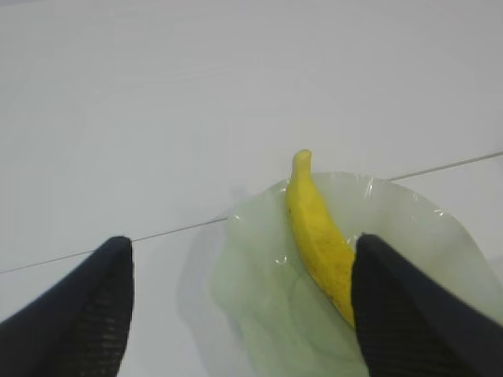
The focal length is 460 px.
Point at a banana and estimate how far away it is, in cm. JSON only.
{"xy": [322, 241], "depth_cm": 39.6}
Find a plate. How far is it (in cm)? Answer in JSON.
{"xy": [438, 248], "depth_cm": 39.2}
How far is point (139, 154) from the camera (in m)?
0.55
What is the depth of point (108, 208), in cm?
48.2
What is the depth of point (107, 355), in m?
0.10
